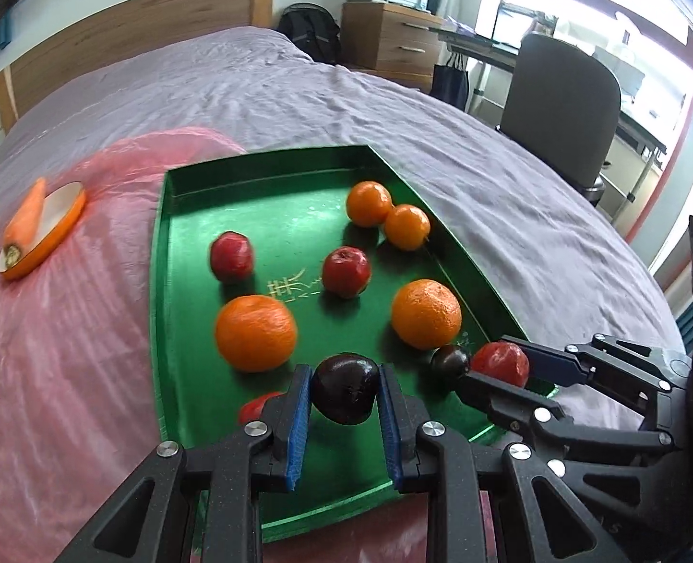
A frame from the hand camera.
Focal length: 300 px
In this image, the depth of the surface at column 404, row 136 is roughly 38.9 cm.
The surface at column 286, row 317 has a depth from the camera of 15.1 cm.
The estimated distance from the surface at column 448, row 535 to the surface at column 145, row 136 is 43.5 cm.
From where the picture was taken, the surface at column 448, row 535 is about 3.9 cm away.
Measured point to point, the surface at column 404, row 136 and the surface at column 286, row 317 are 35.2 cm apart.
